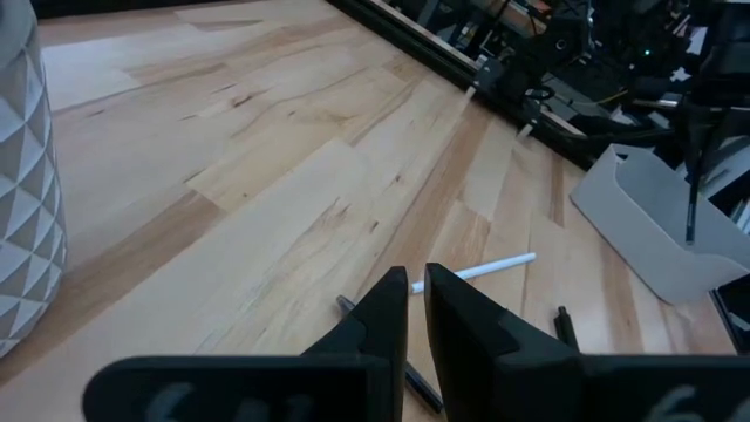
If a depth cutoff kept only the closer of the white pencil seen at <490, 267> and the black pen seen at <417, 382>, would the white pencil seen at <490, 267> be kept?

no

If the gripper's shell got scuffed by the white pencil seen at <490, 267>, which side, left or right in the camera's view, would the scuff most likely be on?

right

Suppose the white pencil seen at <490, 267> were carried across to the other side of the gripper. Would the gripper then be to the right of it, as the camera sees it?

yes

